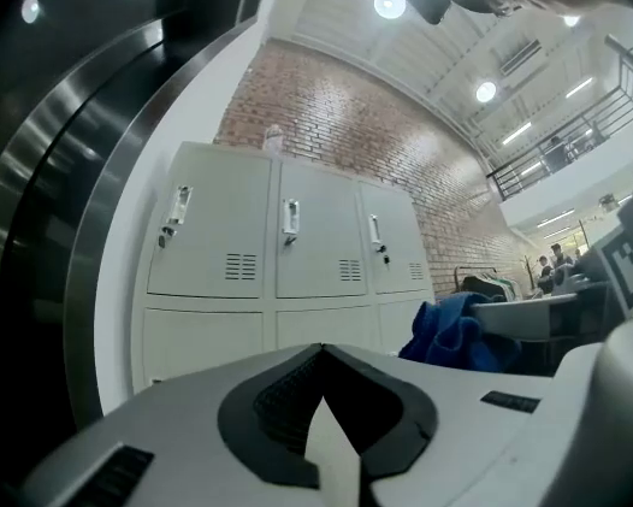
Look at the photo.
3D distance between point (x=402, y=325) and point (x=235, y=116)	157 centimetres
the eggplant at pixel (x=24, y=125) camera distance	can't see any eggplant
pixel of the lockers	(x=230, y=233)
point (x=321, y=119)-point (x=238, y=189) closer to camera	point (x=238, y=189)
